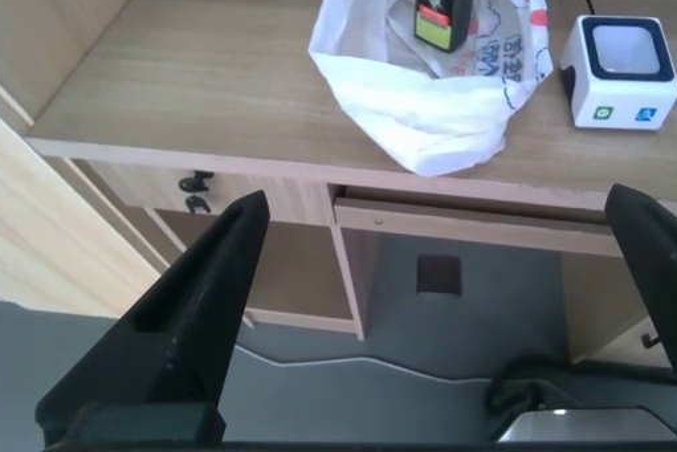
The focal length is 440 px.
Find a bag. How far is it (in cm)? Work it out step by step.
Location: (431, 101)
Edges: (323, 75), (546, 75)
Span in the image = 546 - 323 = 223 px
True span ≈ 21.1 cm
Depth = focal length * true span / span in the image = 440 * 21.1 / 223 = 41.6 cm
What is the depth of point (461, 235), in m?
0.552
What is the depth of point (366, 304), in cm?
101.5
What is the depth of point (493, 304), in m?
1.098
